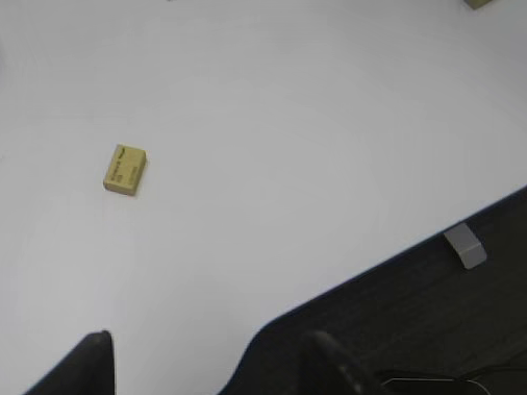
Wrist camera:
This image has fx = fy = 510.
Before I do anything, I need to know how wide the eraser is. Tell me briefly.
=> About 0.023 meters.
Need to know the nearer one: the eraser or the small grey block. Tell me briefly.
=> Looks like the eraser.
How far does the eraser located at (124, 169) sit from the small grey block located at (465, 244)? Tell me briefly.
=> Looks like 0.907 meters.
